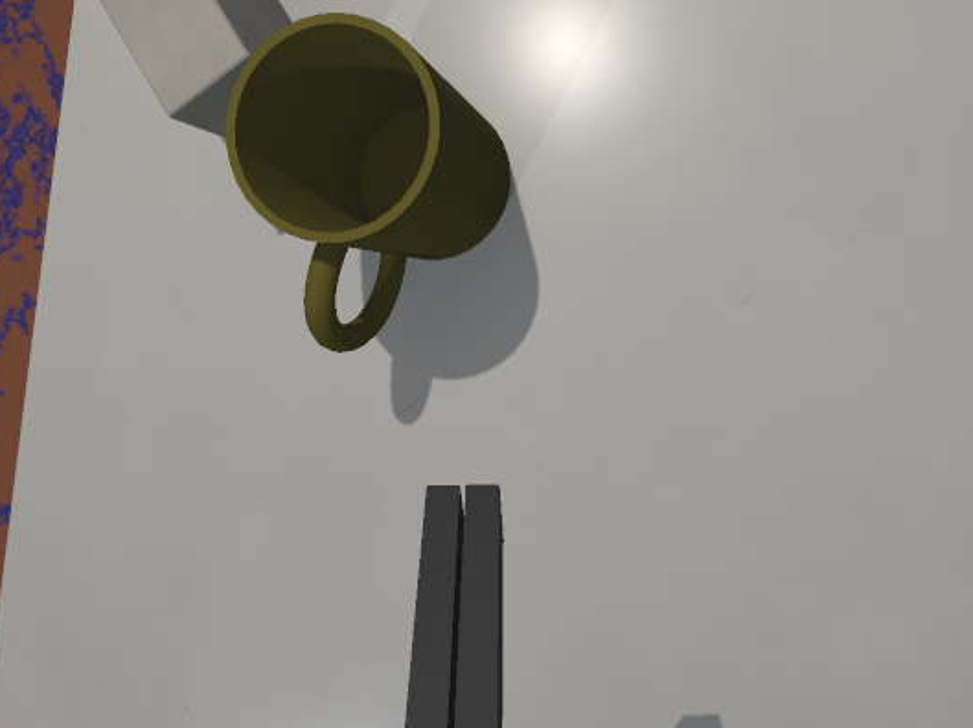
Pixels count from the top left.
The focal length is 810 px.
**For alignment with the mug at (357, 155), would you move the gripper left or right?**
left

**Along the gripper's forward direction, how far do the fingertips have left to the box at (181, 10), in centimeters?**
about 19.4 cm

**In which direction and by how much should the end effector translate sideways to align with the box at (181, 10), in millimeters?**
left 101 mm

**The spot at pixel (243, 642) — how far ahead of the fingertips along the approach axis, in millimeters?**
about 98 mm

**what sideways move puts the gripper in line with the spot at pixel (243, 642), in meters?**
left 0.110 m

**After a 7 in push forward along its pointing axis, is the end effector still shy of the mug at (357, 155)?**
yes

